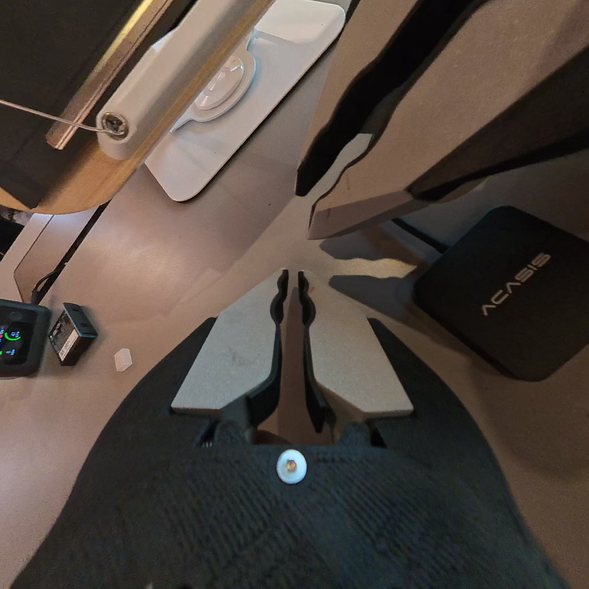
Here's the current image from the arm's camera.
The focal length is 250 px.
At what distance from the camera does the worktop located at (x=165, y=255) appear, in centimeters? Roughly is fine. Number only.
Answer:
23
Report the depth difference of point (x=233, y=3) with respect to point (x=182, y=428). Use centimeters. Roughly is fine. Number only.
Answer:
6
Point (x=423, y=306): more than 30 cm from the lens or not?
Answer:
no
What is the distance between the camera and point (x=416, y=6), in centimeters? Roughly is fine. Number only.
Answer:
7
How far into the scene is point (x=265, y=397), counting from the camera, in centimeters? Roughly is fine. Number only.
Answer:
7
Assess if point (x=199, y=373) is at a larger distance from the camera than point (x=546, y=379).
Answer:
no
